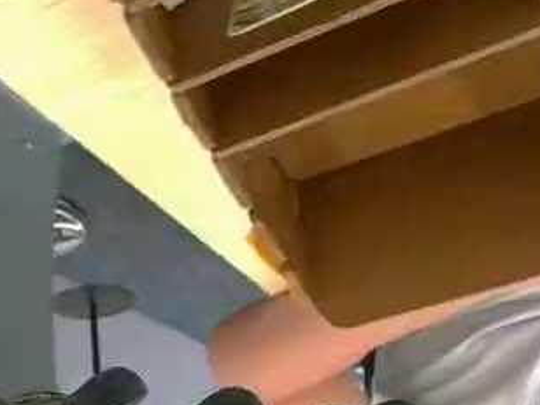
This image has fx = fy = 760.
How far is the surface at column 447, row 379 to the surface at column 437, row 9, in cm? Roughly 63.0 centimetres
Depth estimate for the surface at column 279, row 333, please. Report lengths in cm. Roughly 61.7 centimetres
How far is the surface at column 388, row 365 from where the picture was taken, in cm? Roughly 84.8 centimetres
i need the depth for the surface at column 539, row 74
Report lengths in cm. Roughly 26.6 centimetres
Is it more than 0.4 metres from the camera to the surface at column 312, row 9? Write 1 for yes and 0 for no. 0
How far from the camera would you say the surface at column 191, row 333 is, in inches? Roughly 115.1 inches
